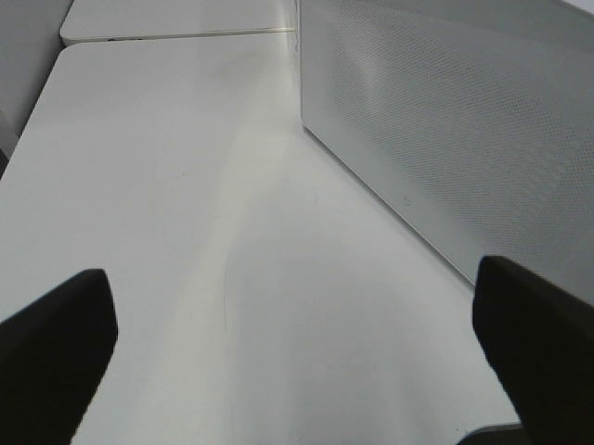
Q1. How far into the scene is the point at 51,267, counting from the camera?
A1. 43.1 cm

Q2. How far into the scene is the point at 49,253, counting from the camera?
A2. 44.1 cm

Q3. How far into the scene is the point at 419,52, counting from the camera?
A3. 33.3 cm

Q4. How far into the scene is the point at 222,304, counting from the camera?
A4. 39.8 cm

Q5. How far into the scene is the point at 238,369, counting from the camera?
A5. 36.0 cm

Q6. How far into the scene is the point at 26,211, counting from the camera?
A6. 47.8 cm

